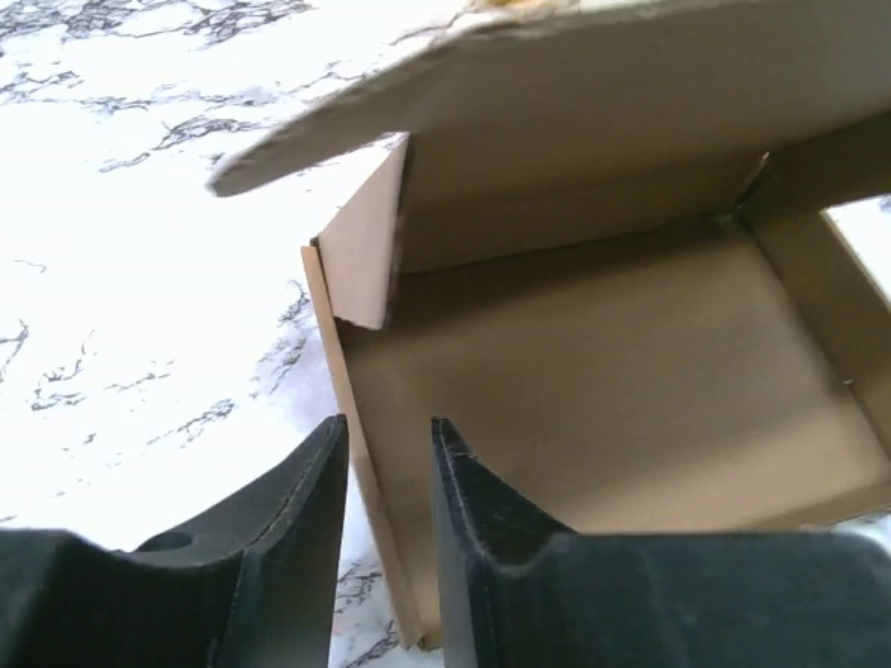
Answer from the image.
The separation between the fingertips and the box at (592, 265) measures 14.0 cm.
